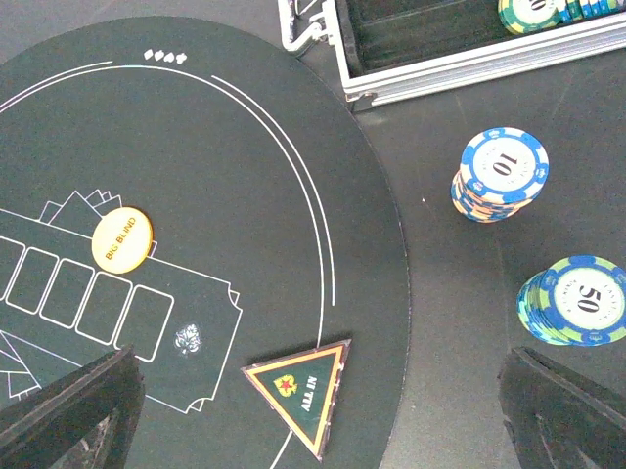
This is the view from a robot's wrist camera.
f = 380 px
Say the move that gets the fingers lined up with the red triangle marker seen at (298, 390).
Answer:
Left 0.010 m, then down 0.104 m
